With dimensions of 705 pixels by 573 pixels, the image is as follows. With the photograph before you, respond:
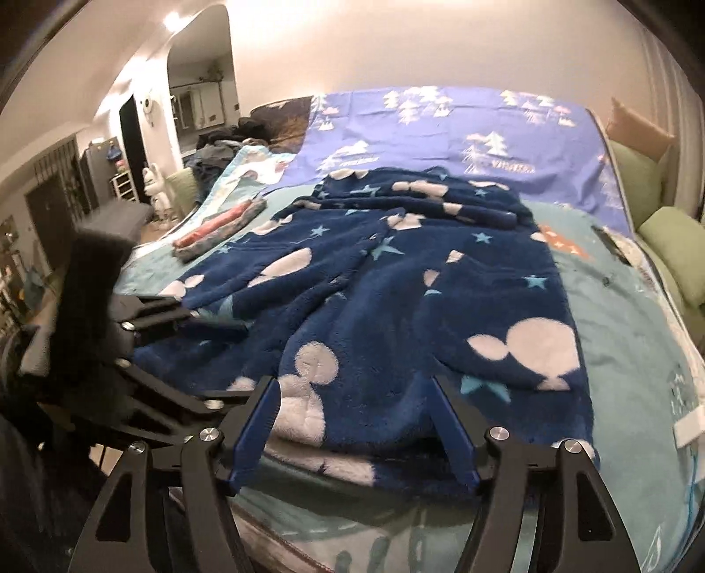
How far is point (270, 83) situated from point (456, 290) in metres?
1.941

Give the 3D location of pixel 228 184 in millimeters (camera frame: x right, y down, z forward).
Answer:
(-586, -583, 1075)

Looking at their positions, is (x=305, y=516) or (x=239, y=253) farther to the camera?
(x=239, y=253)

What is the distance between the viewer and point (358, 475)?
0.126 meters

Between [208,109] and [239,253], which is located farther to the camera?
[208,109]

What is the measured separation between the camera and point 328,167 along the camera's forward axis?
1011mm

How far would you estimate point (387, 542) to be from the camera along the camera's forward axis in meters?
0.104

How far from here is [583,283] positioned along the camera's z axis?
23.4 cm

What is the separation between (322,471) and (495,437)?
102 millimetres

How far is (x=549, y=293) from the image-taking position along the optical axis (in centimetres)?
19.4

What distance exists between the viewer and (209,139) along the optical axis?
1.120 m

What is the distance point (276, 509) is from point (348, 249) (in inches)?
9.22

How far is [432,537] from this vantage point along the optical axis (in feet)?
0.328

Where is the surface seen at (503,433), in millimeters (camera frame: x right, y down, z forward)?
(48, 39, 70)

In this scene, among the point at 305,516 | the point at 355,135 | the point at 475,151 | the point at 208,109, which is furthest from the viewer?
the point at 208,109

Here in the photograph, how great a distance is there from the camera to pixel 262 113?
48.23 inches

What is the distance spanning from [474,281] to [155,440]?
9.77 inches

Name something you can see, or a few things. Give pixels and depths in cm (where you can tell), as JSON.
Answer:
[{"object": "teal bed sheet", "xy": [626, 335]}, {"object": "arched doorway", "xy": [198, 88]}, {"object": "dark blue fleece garment", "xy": [397, 282], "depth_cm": 22.4}]
